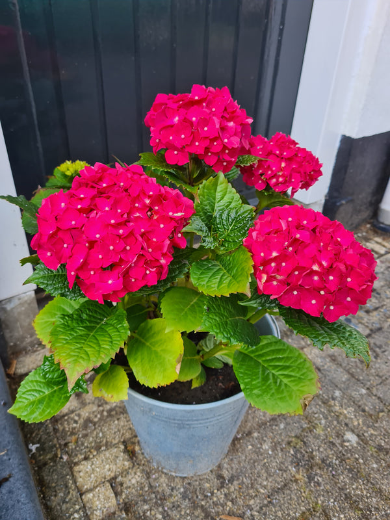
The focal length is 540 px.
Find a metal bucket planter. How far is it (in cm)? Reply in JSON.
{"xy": [189, 427], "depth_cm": 82.9}
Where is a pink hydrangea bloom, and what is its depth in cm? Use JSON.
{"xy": [112, 230], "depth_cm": 61.5}
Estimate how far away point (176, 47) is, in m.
1.131
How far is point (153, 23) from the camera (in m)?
1.074
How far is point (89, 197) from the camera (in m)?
0.644
